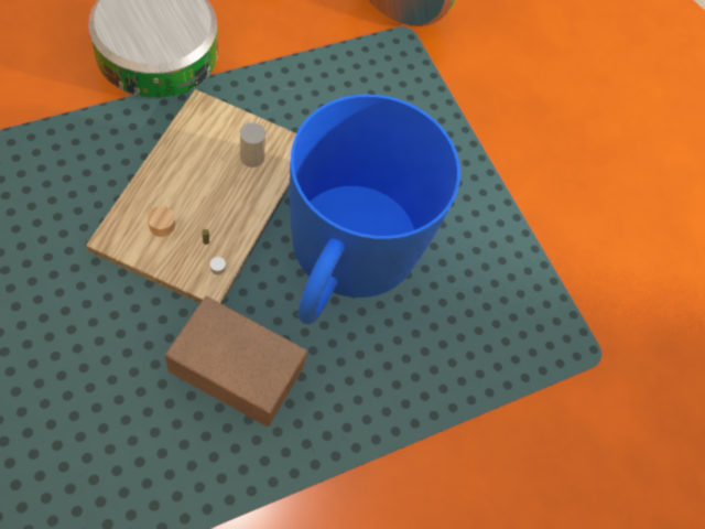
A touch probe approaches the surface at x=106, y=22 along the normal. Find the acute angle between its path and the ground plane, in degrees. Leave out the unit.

90

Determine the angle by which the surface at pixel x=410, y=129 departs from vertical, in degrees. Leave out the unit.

3

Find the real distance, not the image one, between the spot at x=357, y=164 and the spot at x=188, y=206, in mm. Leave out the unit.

111

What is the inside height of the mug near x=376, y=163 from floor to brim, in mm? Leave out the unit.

87

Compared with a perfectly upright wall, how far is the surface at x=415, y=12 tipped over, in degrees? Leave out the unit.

0

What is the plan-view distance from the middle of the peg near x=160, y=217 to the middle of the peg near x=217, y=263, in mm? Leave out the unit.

46

